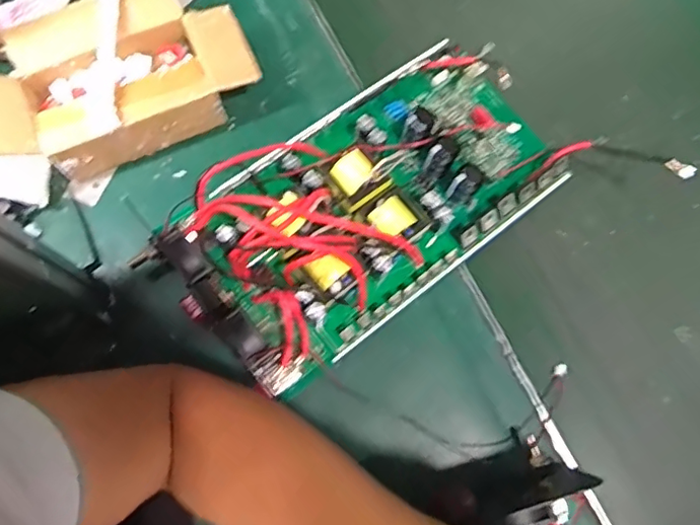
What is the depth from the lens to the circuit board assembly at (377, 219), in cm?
48.3
